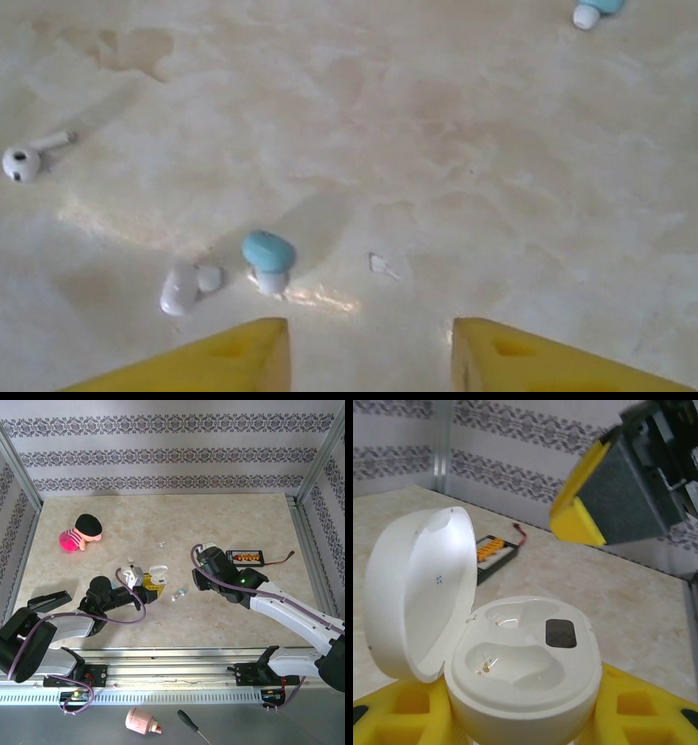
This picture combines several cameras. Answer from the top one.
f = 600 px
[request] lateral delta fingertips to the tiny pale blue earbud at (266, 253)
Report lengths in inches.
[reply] 1.7 in left
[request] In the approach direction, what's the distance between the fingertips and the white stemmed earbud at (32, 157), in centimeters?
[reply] 16.6 cm
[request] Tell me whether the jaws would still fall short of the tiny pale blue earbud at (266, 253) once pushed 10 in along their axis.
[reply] no
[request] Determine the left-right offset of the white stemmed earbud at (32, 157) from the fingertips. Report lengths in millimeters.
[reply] 152 mm left
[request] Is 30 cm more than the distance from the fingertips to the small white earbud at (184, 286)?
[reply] yes
